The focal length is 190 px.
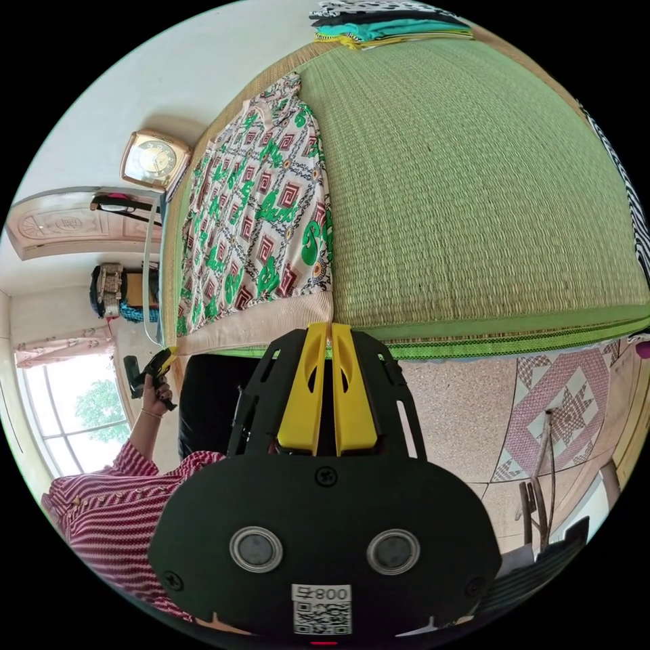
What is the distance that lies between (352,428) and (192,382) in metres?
0.572

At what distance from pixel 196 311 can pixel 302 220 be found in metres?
0.392

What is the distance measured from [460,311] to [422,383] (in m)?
0.735

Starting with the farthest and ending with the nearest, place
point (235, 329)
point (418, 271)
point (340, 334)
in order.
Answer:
point (235, 329) → point (418, 271) → point (340, 334)

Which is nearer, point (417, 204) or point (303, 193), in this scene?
point (417, 204)

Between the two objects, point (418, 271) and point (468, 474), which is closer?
point (418, 271)

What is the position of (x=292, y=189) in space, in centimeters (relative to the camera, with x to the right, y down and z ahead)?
(-5.0, -20.9, 22.9)

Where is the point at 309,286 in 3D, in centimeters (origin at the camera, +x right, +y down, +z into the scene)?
(-2.0, -5.5, 21.5)

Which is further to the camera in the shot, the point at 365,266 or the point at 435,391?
the point at 435,391

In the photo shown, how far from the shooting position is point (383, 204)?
168 mm

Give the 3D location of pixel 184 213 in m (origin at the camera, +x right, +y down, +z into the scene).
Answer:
(-0.547, -0.461, 0.524)

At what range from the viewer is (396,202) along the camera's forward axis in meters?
0.160

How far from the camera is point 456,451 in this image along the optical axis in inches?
27.36

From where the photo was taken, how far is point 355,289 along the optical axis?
0.644 ft

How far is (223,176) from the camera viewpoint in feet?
1.139

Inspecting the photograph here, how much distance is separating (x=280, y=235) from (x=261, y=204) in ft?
0.308

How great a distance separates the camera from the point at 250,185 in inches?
11.13

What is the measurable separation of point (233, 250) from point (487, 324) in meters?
0.403

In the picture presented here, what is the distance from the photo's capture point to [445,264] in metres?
0.144

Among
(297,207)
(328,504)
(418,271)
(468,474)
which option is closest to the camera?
(328,504)

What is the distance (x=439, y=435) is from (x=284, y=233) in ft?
3.270

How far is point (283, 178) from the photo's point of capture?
0.237 m

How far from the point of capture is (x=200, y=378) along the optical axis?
1.516ft
